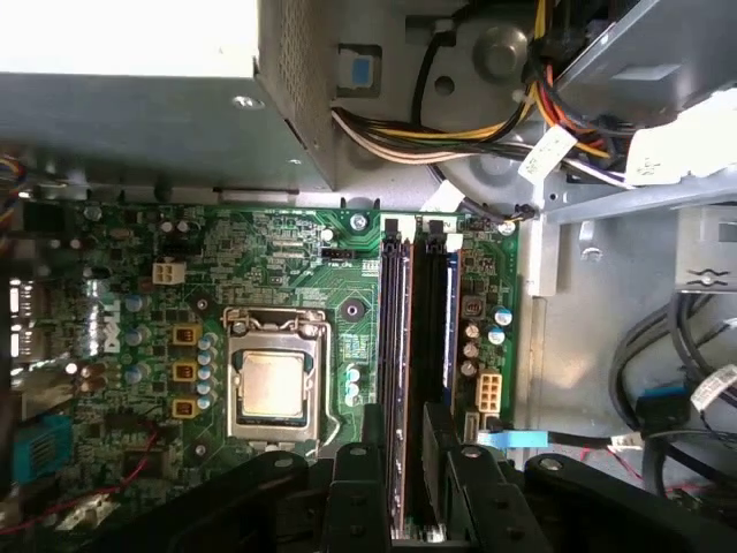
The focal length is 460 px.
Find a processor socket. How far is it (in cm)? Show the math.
Location: (278, 346)
Edge pixels: (277, 308), (277, 441)
Span in pixels = 441 - 308 = 133 px
True span ≈ 6.7 cm
Distance = focal length · true span / span in pixels = 460 · 6.7 / 133 = 23.2 cm
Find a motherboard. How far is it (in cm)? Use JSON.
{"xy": [192, 339], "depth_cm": 22.2}
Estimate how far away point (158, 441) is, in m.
0.232
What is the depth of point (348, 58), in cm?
22.8
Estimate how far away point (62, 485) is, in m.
0.235
